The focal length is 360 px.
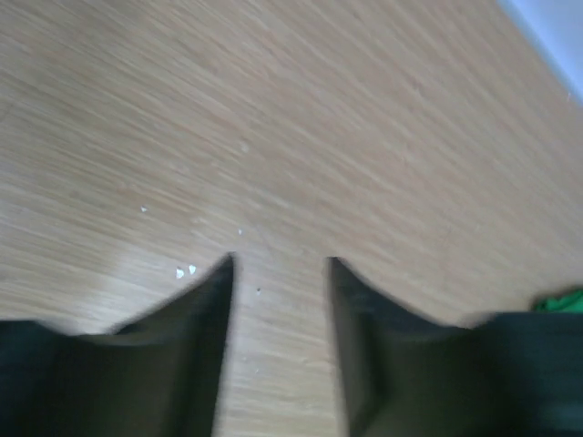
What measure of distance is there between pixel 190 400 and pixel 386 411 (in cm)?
3.5

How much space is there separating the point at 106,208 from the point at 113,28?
5.09 inches

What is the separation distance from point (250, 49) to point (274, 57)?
0.023 metres

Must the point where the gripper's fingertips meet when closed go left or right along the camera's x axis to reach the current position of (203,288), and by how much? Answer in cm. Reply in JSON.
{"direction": "left", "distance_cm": 2.3}

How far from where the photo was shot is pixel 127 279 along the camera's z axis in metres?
0.274

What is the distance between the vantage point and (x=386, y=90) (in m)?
0.373

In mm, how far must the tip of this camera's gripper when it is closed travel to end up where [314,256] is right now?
206

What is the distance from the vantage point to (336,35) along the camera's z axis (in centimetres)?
33.8

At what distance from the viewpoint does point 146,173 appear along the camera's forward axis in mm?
273

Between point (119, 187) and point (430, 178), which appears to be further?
point (430, 178)

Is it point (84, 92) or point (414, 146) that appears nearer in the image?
point (84, 92)

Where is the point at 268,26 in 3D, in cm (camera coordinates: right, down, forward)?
(-2.1, -16.7, 30.6)

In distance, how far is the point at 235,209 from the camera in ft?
1.015

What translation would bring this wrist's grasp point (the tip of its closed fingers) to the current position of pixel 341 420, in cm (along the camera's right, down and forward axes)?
(1.6, 3.5, -5.6)

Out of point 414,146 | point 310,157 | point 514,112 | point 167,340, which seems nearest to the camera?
point 167,340

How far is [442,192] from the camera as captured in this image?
0.428m

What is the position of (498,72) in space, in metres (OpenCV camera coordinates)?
(0.265, -0.191, 0.455)

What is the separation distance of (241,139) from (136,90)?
8.9cm

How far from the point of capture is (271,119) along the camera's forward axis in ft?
1.038

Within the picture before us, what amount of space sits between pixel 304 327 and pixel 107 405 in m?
0.327

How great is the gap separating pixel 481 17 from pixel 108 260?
489 mm

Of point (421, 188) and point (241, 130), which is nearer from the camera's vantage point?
point (241, 130)

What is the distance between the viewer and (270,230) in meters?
0.327

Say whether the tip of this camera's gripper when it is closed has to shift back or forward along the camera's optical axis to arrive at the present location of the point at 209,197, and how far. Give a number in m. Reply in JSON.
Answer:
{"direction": "forward", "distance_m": 0.148}

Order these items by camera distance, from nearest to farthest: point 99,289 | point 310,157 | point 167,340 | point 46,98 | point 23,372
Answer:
point 23,372 < point 167,340 < point 46,98 < point 99,289 < point 310,157

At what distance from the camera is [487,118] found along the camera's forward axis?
1.488 ft

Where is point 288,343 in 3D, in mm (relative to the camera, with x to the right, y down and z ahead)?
(-4, 120, 349)
